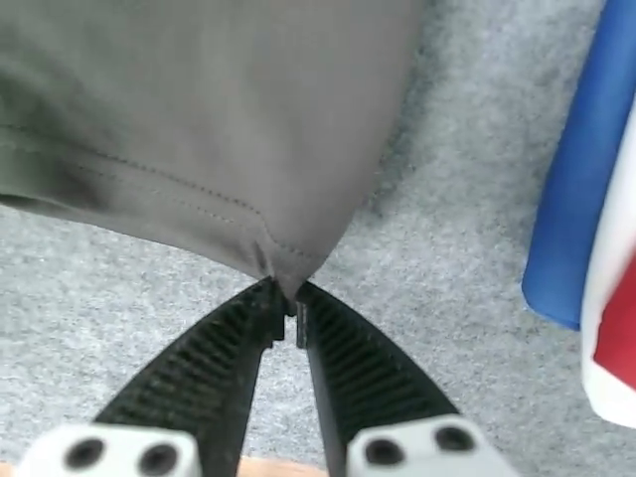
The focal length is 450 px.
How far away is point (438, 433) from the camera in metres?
0.08

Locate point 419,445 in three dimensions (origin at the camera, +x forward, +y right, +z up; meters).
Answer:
(0.073, 0.017, -0.034)

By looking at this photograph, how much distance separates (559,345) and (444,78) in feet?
0.36

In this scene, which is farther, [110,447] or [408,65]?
[408,65]

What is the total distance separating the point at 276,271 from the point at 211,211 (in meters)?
0.03

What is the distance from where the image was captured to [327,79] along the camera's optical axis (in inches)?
4.48

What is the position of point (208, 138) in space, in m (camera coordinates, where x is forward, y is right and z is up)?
(0.128, -0.029, 0.027)

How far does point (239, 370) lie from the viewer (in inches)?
3.78

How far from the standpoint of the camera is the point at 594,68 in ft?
0.36

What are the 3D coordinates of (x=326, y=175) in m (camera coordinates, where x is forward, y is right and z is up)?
(0.125, 0.004, 0.016)

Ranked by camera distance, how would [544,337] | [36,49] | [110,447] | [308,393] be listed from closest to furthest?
[110,447] → [36,49] → [544,337] → [308,393]

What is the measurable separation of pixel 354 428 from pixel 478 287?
0.09m

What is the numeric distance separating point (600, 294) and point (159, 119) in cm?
12.4

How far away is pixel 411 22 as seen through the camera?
0.356 ft

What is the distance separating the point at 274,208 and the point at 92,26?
0.07 m

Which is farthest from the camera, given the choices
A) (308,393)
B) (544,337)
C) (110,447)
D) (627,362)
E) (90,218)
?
(308,393)

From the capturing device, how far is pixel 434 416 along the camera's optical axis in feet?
0.27

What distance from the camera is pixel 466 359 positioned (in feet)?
0.57

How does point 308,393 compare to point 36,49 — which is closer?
point 36,49

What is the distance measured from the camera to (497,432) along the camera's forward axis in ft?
0.64

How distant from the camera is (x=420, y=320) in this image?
0.547ft

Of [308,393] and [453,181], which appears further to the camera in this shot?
[308,393]

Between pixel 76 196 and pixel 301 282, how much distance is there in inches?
2.90
